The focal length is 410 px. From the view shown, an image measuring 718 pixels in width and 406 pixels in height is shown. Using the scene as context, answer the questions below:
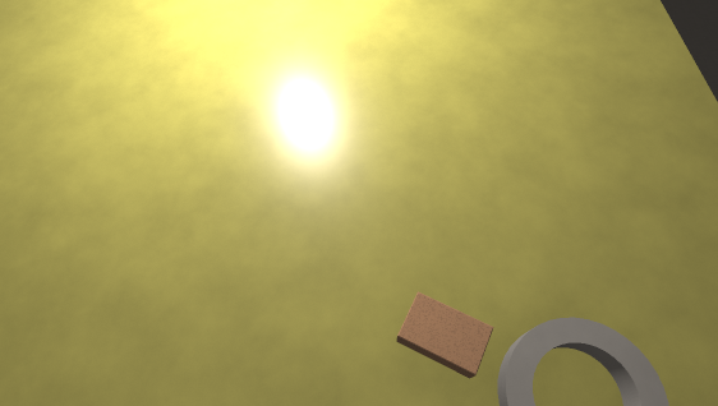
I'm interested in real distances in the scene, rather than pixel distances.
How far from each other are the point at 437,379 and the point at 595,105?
1.110 ft

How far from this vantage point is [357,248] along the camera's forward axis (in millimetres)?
377

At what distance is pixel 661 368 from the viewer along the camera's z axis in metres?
0.313

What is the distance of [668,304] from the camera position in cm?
33.7

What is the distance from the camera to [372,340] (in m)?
0.336

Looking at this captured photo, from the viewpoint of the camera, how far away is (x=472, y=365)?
0.977 feet

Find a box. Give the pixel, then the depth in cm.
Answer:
[445,335], 31.0 cm

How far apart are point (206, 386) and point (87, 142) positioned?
30.2 cm

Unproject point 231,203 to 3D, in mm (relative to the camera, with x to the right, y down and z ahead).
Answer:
(-126, 2, 407)

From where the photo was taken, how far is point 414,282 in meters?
0.358

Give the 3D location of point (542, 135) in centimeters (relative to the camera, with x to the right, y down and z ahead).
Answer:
(19.2, -6.9, 42.7)

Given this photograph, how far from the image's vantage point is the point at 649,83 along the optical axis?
0.454 m

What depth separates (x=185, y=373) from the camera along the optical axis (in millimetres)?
331
